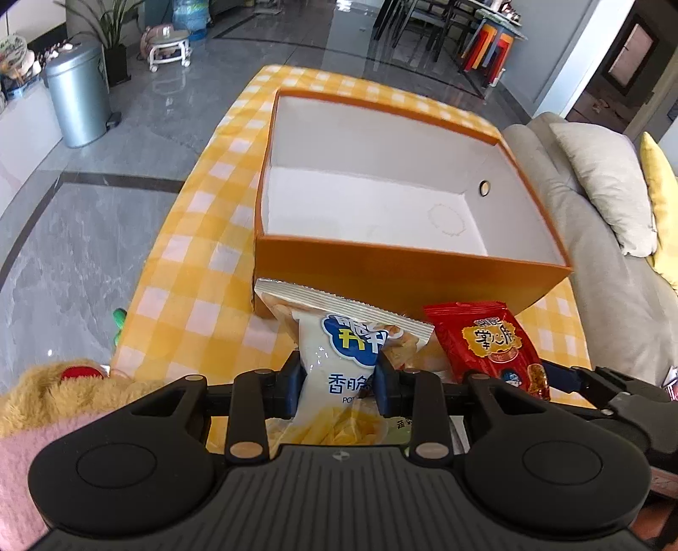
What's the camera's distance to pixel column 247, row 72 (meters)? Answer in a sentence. In this image, the depth of pixel column 247, row 72 is roughly 1.343 m.
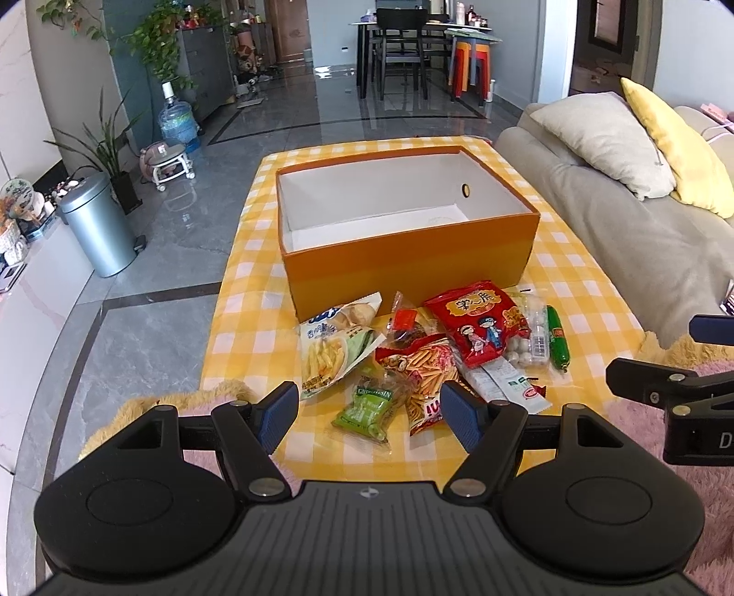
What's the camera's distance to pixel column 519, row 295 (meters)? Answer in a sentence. In this image, the depth of pixel column 519, row 295 is roughly 0.377 m.
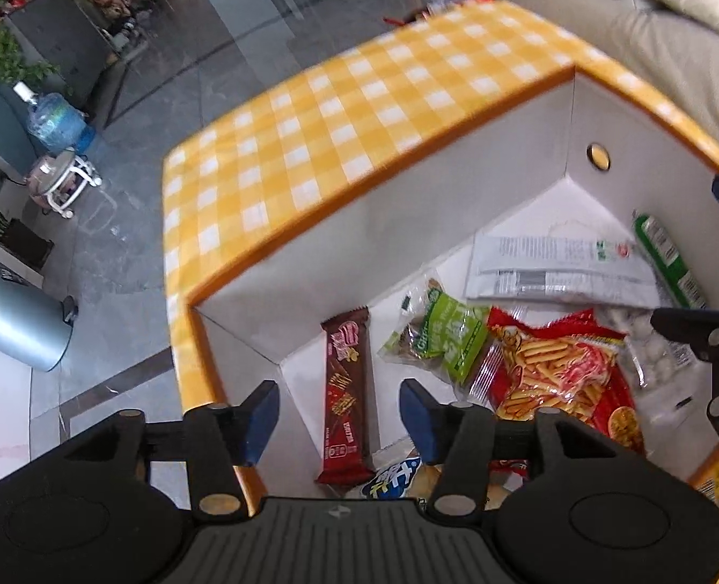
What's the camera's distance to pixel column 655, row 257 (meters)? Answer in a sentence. In this image, the depth of pixel column 655, row 257 is roughly 0.218 m.
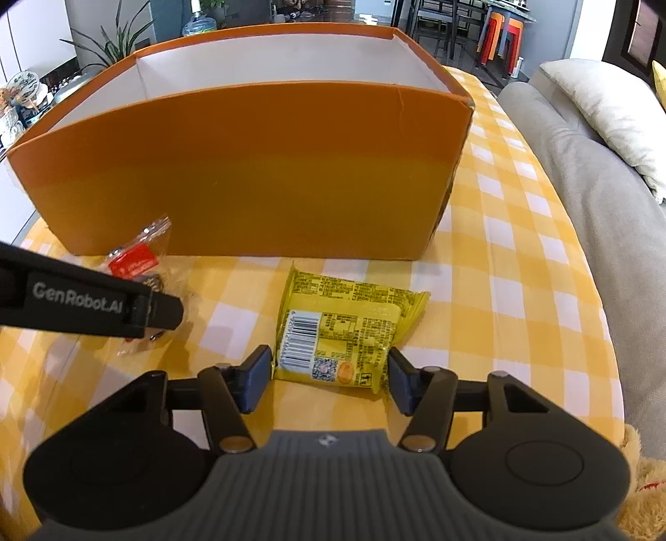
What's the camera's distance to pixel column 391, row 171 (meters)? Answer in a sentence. In this image, the depth of pixel column 391, row 171 is roughly 0.146 m.
